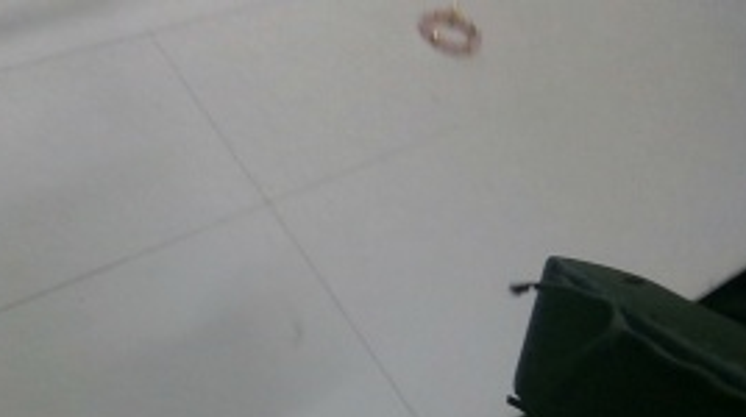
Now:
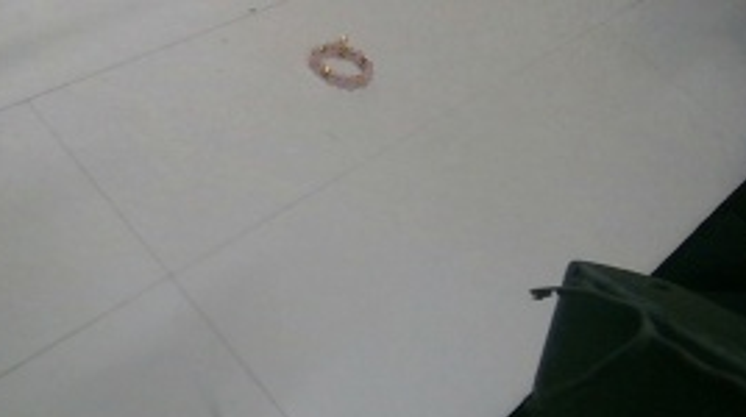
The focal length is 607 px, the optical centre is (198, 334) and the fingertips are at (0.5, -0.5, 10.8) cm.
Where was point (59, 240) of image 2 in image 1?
[165, 159]
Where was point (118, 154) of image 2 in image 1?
[229, 90]
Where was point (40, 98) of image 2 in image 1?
[160, 33]
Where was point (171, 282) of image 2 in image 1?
[267, 209]
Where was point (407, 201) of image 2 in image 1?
[502, 166]
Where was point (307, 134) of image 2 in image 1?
[410, 93]
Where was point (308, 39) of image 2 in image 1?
[421, 5]
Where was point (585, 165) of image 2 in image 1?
[692, 153]
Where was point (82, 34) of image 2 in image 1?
out of view
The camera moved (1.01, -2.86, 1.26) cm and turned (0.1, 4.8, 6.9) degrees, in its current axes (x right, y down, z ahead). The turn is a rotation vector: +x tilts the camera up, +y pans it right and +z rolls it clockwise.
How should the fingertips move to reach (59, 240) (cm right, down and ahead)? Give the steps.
Same point in image 1: (165, 159)
Lens distortion: small
With the camera's turn undone = (165, 159) rotated by (-0.1, -4.8, -6.9) degrees = (93, 167)
Disparity in y = 167 − 240 = -73 px
Pixels from centre = 167 − 334 = -167 px
Depth = (focal length × move down − pixels from centre × move ahead) ÷ disparity = (607 × (-2.86) − (-167) × 1.26) ÷ (-73) = (-1736.02 − (-210.42)) ÷ (-73) = -1525.6 ÷ (-73) = 20.9 cm
Right of the camera = (x − centre x) × depth ÷ focal length = (59 − 198) × 20.9 ÷ 607 = -4.8 cm
Down from the camera = (y − centre y) × depth ÷ focal length = (240 − 334) × 20.9 ÷ 607 = -3.2 cm
From the fingertips = (right, down, depth) − fingertips = (-4.8, -3.2, 20.9) − (0.5, -0.5, 10.8) = (-5.3, -2.7, 10.1) cm
If I closed now, would that point be between the fingertips? no
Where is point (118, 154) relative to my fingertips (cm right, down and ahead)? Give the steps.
Same point in image 1: (229, 90)
Lens distortion: small
With the camera's turn undone = (229, 90) rotated by (-0.1, -4.8, -6.9) degrees = (149, 92)
Disparity in y = 92 − 154 = -62 px
Pixels from centre = 92 − 334 = -242 px
Depth = (focal length × move down − pixels from centre × move ahead) ÷ disparity = (607 × (-2.86) − (-242) × 1.26) ÷ (-62) = (-1736.02 − (-304.92)) ÷ (-62) = -1431.1 ÷ (-62) = 23.1 cm
Right of the camera = (x − centre x) × depth ÷ focal length = (118 − 198) × 23.1 ÷ 607 = -3.0 cm
Down from the camera = (y − centre y) × depth ÷ focal length = (154 − 334) × 23.1 ÷ 607 = -6.9 cm
From the fingertips = (right, down, depth) − fingertips = (-3.0, -6.9, 23.1) − (0.5, -0.5, 10.8) = (-3.5, -6.4, 12.3) cm
If I closed now, would that point be between the fingertips? no
